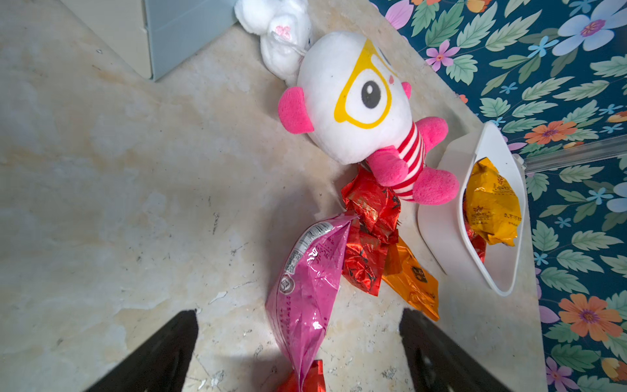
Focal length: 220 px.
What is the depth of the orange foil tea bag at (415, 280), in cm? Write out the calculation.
Real size ≈ 4.2 cm
Edge pixels: (399, 294), (426, 271)
Size in the image = √((426 - 399)² + (294 - 271)²) = 35 px
Distance = focal length · real size / size in the image = 220 · 4.2 / 35 = 26.4 cm
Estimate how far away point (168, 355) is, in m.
0.074
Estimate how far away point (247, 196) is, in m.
0.199
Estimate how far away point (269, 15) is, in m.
0.189
